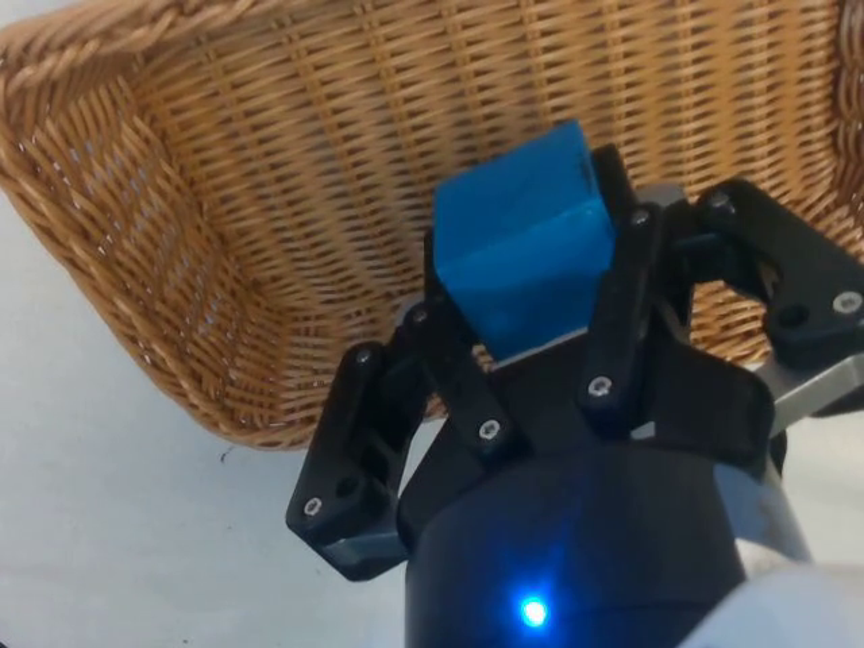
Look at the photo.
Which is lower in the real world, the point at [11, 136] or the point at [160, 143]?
Of the point at [11, 136] and the point at [160, 143], the point at [160, 143] is lower.
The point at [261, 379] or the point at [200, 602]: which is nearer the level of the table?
Of the point at [261, 379] and the point at [200, 602], the point at [200, 602] is lower.
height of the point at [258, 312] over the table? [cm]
The point at [258, 312] is 1.6 cm above the table.
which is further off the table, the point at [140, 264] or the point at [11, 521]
The one that's higher is the point at [140, 264].
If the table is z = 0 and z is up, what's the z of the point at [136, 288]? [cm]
The point at [136, 288] is 5.4 cm above the table.
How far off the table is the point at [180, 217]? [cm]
Measured up from the table, the point at [180, 217] is at 2.2 cm.
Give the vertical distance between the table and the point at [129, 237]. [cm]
Relative to the table, the height of the point at [129, 237] is 4.4 cm.
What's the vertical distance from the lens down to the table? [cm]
The camera is 28.3 cm above the table.
